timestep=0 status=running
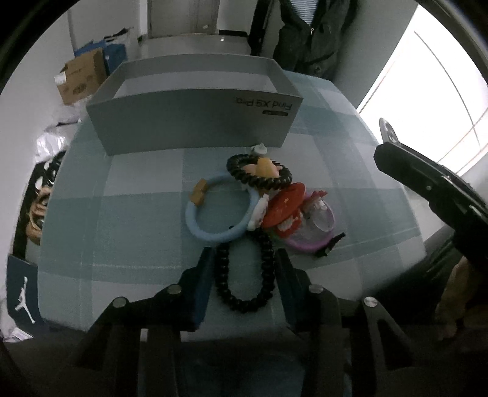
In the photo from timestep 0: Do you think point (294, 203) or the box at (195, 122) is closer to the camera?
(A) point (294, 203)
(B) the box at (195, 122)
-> (A)
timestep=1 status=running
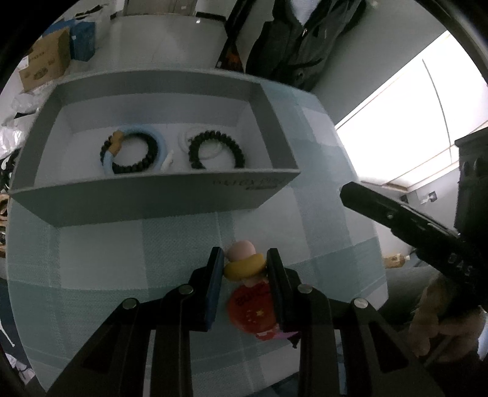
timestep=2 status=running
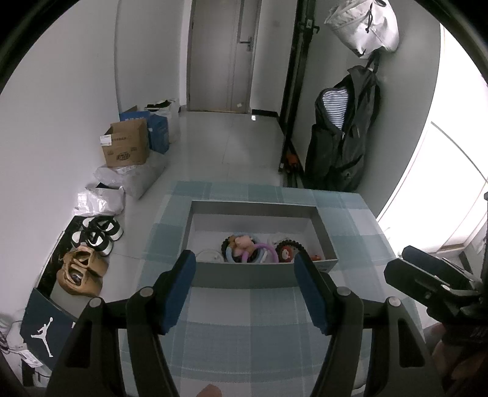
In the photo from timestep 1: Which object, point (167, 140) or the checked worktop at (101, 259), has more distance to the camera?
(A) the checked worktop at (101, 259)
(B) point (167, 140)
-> (B)
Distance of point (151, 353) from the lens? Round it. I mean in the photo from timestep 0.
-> 0.04 metres
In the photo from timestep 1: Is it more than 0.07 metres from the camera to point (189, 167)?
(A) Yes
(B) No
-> (A)
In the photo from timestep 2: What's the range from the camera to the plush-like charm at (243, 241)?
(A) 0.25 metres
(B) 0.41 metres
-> (A)
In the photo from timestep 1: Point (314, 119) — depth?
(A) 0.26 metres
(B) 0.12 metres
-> (A)
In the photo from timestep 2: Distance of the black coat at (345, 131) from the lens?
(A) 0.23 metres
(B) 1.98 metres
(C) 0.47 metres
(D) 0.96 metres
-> (C)
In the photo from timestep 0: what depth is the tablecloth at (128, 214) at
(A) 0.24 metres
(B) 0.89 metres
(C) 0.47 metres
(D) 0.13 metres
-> (D)
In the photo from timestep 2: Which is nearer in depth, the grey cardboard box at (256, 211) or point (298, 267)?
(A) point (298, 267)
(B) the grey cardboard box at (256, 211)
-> (A)
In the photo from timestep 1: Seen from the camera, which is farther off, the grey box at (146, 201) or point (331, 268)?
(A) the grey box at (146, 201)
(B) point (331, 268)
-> (B)
